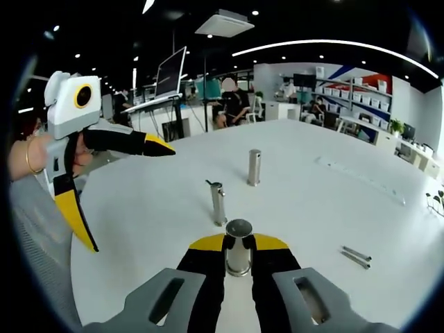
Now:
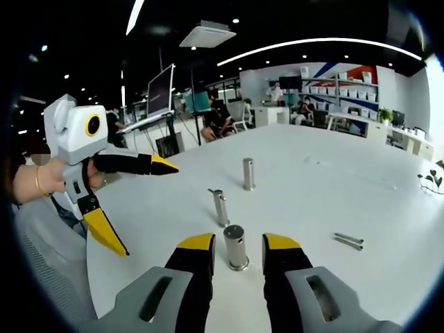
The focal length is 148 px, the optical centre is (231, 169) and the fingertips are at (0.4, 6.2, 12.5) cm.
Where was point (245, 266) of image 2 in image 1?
[245, 272]
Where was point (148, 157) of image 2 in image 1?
[142, 135]
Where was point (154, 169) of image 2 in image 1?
[147, 149]
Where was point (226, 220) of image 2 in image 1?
[223, 218]
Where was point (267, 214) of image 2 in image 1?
[270, 215]
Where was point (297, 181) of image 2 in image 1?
[306, 182]
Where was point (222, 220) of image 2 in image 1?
[219, 218]
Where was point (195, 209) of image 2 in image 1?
[190, 202]
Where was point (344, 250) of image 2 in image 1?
[352, 267]
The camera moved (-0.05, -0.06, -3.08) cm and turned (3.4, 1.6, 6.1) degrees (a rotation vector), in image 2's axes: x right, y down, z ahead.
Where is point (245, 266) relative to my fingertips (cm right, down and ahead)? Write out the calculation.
In image 1: (245, 272)
Lens distortion: too large to triangulate
Depth ≈ 14.8 cm
Right of the camera ≈ 1.7 cm
Down from the camera ≈ 11.6 cm
From the fingertips = (right, down, depth) - fingertips = (1.7, 11.6, 14.8) - (0.4, 6.2, 12.5) = (1.3, 5.4, 2.3) cm
Between the fingers? no
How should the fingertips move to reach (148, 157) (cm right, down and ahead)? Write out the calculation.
In image 1: (142, 135)
Lens distortion: too large to triangulate
Depth ≈ 19.6 cm
Right of the camera ≈ -12.4 cm
Down from the camera ≈ -1.9 cm
From the fingertips = (right, down, depth) - fingertips = (-12.4, -1.9, 19.6) - (0.4, 6.2, 12.5) = (-12.8, -8.1, 7.1) cm
Between the fingers? no
